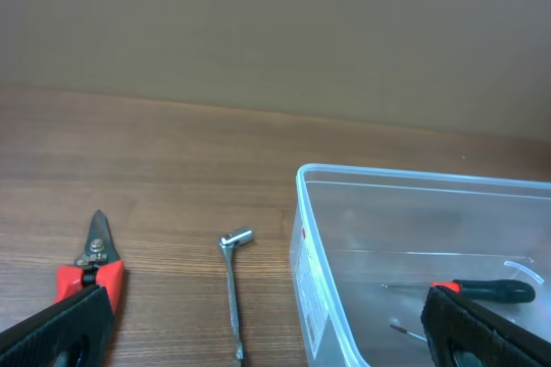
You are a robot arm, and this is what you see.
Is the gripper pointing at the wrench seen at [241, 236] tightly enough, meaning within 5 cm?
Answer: no
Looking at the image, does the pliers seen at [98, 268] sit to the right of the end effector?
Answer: no
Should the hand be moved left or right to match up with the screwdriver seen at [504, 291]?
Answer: right
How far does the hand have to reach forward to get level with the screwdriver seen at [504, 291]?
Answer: 16.4 cm
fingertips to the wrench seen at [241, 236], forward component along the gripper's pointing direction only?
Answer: 20.1 cm
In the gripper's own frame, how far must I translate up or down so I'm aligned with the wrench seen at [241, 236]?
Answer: down by 11.7 cm
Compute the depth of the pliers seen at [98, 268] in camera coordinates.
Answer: 27.3 cm
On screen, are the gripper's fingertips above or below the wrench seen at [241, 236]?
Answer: below
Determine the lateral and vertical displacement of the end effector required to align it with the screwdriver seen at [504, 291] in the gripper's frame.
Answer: right by 22.2 cm / down by 15.5 cm
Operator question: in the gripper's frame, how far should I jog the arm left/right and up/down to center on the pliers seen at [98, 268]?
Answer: left by 14.2 cm / down by 11.1 cm
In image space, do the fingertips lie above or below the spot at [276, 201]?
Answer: below
